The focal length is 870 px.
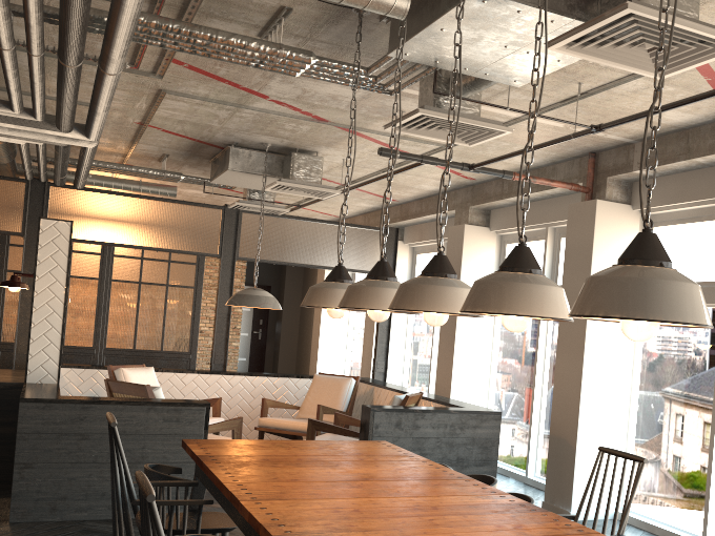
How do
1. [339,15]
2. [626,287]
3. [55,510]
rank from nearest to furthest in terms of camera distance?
1. [626,287]
2. [339,15]
3. [55,510]

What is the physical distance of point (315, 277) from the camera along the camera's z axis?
16.9 meters

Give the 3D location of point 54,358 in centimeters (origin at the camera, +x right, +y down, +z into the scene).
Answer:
(-229, 74, 756)

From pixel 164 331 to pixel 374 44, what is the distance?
730cm

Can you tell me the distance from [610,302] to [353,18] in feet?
10.8

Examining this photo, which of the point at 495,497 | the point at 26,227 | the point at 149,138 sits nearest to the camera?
the point at 495,497

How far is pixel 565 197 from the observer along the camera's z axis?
8.29 meters

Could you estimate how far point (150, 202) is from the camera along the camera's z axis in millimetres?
10803

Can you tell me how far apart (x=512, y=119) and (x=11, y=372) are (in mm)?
4891

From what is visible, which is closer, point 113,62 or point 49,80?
point 113,62

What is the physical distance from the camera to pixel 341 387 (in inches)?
380

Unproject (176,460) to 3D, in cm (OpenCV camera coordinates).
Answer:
(-124, 139, 663)

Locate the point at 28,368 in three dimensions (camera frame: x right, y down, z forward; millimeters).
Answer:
(-2452, 801, 7510)

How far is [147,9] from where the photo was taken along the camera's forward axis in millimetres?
5265

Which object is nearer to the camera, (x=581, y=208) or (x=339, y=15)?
(x=339, y=15)

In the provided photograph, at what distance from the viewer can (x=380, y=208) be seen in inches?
496

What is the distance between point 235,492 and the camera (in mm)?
3613

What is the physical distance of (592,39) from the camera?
366 centimetres

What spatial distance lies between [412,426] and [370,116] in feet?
8.15

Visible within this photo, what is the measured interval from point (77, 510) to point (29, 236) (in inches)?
185

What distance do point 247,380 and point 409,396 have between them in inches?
124

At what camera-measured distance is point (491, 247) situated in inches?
387

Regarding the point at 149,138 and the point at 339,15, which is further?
the point at 149,138
